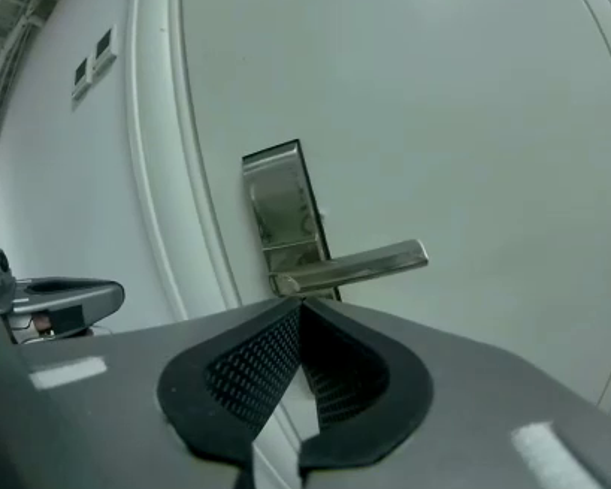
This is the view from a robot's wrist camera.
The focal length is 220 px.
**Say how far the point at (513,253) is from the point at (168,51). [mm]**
498

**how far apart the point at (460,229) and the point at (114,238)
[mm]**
525

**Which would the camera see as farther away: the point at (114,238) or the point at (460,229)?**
point at (114,238)

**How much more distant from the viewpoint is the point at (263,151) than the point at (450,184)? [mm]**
38

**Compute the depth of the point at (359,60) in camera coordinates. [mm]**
170

